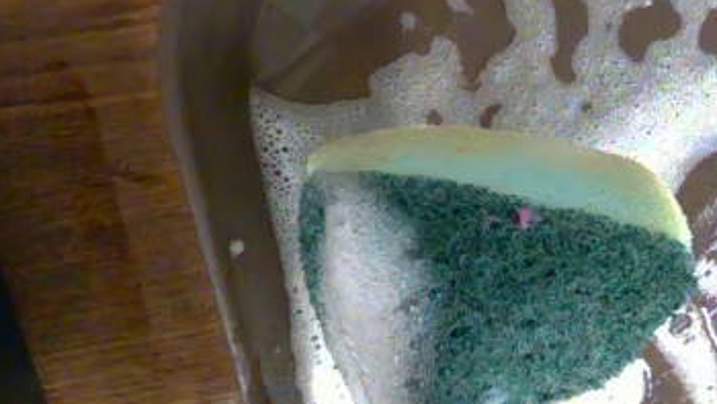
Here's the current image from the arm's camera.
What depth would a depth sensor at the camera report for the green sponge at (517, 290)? 0.078 meters.
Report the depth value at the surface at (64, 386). 0.159 meters.
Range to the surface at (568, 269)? 0.078 meters.
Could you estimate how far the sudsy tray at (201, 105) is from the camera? 0.134 meters.
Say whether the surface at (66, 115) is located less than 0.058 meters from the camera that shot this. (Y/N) N.
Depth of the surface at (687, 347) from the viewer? 0.152 meters.
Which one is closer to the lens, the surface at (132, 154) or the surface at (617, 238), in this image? The surface at (617, 238).
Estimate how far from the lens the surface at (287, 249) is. 0.146 meters.
